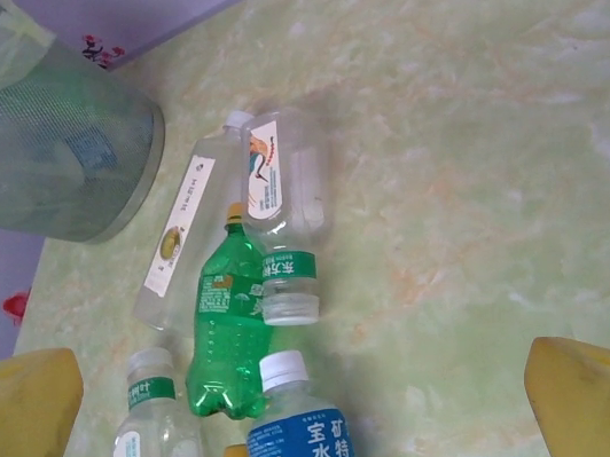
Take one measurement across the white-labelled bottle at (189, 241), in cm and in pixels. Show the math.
True span ≈ 20.0 cm
Opposite edges: (159, 329), (235, 112)
Apparent span = sqrt((235 - 159)^2 + (329 - 112)^2) = 230 px
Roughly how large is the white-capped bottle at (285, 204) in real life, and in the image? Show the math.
True span ≈ 16.0 cm
Opposite edges: (283, 109), (289, 324)
Apparent span = sqrt((289 - 283)^2 + (324 - 109)^2) = 215 px
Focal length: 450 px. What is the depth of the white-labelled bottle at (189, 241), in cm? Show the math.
Depth = focal length * true span / apparent span = 450 * 20.0 / 230 = 39.1 cm
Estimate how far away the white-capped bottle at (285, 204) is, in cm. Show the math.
Depth = focal length * true span / apparent span = 450 * 16.0 / 215 = 33.5 cm
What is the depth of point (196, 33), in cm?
59.7
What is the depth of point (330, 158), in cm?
38.4
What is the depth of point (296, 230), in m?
0.317
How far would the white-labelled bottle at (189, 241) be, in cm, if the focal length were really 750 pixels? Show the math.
Depth = focal length * true span / apparent span = 750 * 20.0 / 230 = 65.2 cm
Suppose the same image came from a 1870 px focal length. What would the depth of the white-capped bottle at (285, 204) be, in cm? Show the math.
Depth = focal length * true span / apparent span = 1870 * 16.0 / 215 = 139.2 cm
